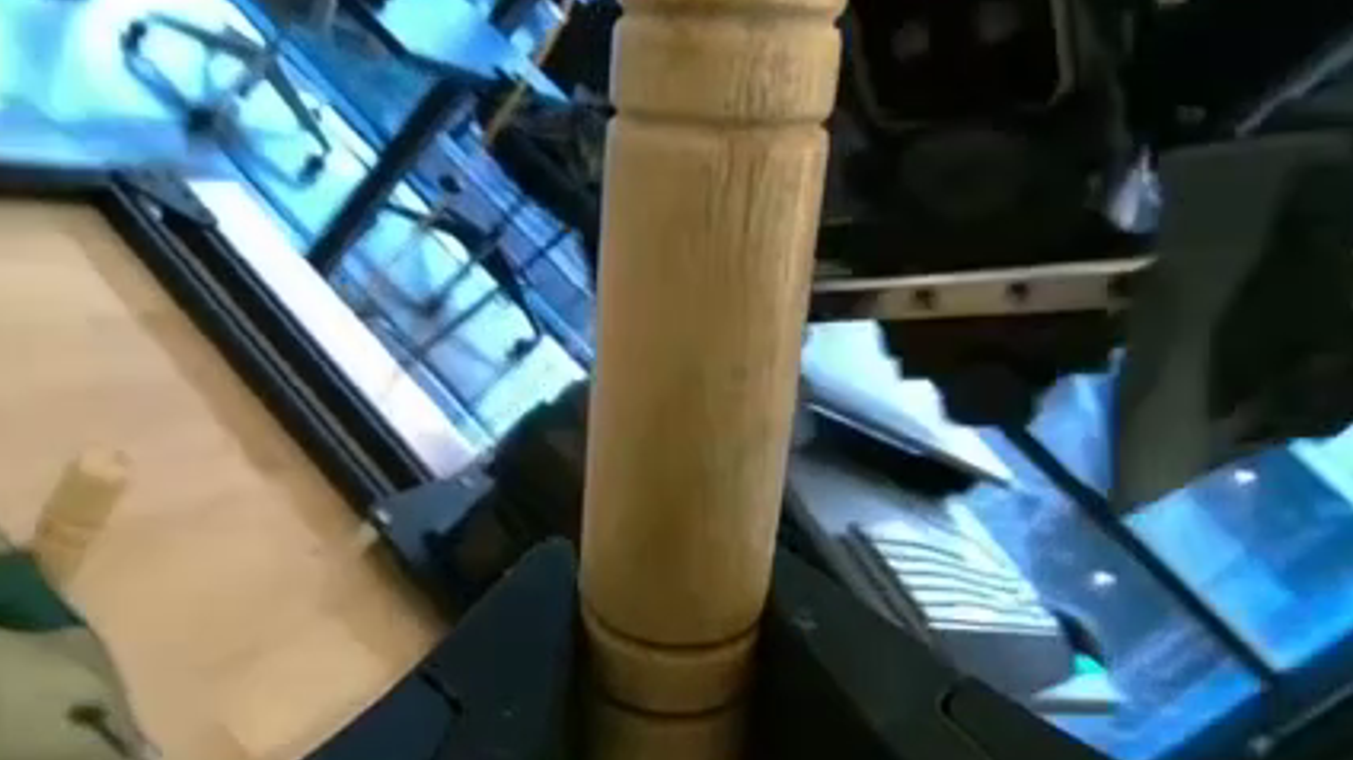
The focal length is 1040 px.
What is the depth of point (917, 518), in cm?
127.5
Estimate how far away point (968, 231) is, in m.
0.23
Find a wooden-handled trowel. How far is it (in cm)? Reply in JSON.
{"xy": [713, 209], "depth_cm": 7.0}
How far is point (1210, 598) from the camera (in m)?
3.03
